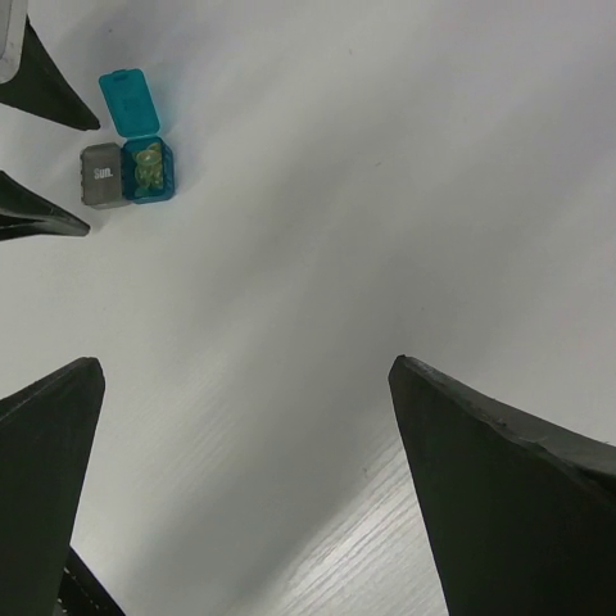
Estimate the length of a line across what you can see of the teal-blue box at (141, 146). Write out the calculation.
True size ≈ 7.8 cm
Edges: (125, 69), (154, 202)
Size in the image = √((154 − 125)² + (202 − 69)²) = 136 px
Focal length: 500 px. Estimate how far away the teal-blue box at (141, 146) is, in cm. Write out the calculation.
Distance from the camera = focal length × true size / size in the image = 500 × 7.8 / 136 = 28.7 cm
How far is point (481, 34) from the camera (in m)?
0.295
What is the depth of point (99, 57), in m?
0.350
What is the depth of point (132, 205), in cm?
33.6
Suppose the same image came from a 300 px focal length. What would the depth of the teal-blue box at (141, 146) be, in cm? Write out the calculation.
Distance from the camera = focal length × true size / size in the image = 300 × 7.8 / 136 = 17.2 cm
